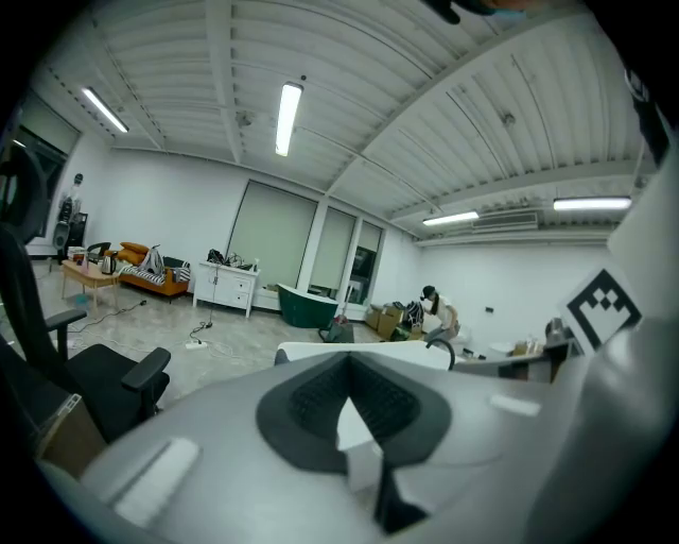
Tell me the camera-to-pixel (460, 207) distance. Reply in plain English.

I'd say 2.51 metres.

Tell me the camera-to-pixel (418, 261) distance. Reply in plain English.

I'd say 4.45 metres.

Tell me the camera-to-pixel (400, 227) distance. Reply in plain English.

I'd say 3.85 metres.

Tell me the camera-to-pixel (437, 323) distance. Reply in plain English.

I'd say 3.46 metres.

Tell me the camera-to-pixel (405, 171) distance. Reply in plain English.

I'd say 2.13 metres.

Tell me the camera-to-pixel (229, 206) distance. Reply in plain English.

I'd say 2.59 metres.

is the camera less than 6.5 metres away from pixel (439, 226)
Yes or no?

Yes.

